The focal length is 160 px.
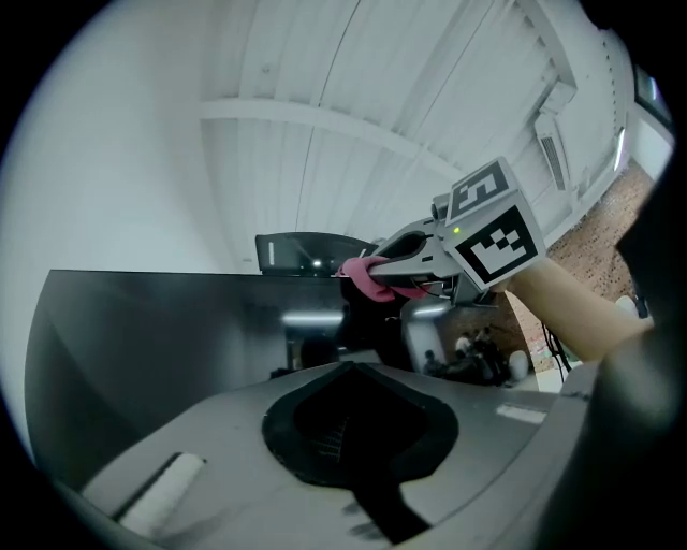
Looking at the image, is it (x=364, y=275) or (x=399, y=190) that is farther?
(x=399, y=190)

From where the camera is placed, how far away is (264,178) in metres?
1.072

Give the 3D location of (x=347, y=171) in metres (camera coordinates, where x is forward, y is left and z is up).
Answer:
(1.150, -0.015, 0.822)

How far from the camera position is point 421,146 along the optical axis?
970mm

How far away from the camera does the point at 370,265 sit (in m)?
0.201

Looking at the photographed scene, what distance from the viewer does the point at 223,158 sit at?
33.25 inches

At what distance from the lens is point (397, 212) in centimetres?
158.4

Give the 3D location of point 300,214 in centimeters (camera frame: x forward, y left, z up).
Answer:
(143.7, 42.5, 57.4)

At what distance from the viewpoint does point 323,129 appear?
0.856m

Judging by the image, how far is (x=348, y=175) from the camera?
3.888 feet

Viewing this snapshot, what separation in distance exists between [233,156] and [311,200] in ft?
2.336

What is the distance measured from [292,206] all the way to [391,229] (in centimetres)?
110.9

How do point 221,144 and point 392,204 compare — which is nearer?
point 221,144

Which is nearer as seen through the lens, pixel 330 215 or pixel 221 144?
pixel 221 144

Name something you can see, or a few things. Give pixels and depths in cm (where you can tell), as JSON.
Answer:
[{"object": "cloth", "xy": [369, 283], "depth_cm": 19.6}, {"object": "screen", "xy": [141, 345]}]

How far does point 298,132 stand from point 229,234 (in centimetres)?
113.9

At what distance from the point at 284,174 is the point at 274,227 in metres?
0.563

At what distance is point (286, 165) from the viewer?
40.51 inches
